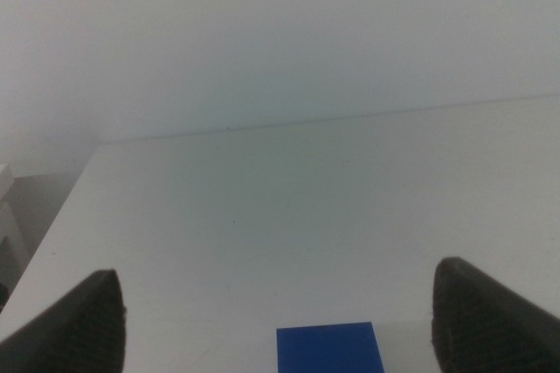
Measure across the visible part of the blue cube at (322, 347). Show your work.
Physical span ≈ 5.0 cm
Opposite edges: (277, 347), (377, 347)
Apparent span = 377 − 277 = 100 px
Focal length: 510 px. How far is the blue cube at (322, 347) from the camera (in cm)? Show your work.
Distance from the camera = focal length × physical span / apparent span = 510 × 5.0 / 100 = 25.5 cm
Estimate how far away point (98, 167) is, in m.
0.591
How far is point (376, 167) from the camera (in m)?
0.515
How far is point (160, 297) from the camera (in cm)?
38.2
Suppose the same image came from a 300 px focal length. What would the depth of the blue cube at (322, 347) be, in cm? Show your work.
Distance from the camera = focal length × physical span / apparent span = 300 × 5.0 / 100 = 15.0 cm
